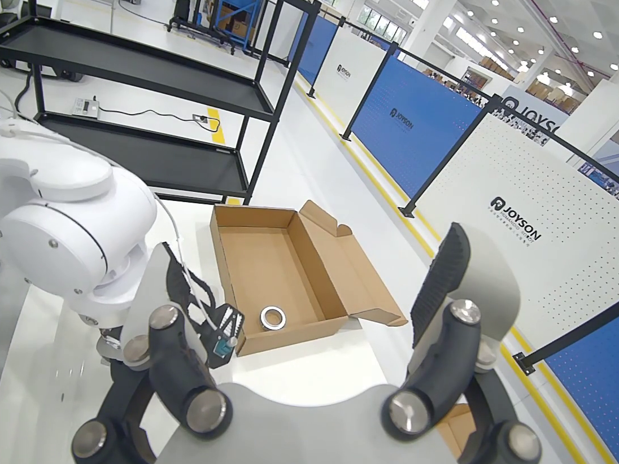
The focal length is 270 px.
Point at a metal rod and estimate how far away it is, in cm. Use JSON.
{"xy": [392, 47], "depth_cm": 244.1}
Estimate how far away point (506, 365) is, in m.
1.50
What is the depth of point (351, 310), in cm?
61.1
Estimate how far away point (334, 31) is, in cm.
309.4
